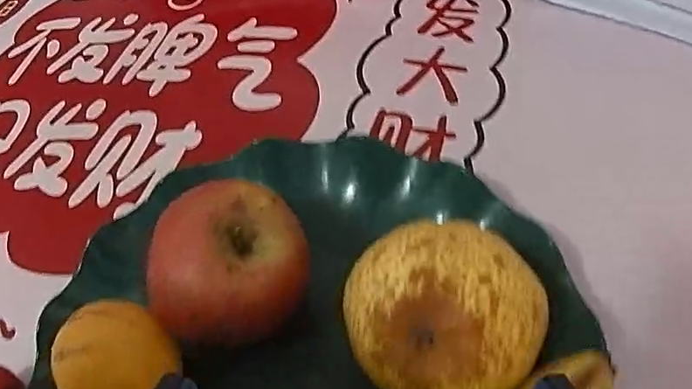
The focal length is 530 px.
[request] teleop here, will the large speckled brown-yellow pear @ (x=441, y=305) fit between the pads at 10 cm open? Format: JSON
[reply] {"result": true}
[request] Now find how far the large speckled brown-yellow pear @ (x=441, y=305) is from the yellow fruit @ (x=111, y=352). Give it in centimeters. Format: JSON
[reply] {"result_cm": 11.5}
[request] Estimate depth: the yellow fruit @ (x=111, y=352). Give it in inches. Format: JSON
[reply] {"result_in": 6.7}
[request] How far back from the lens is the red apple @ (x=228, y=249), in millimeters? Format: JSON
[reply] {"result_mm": 182}
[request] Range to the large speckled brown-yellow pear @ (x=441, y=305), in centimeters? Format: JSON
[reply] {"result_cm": 16.2}
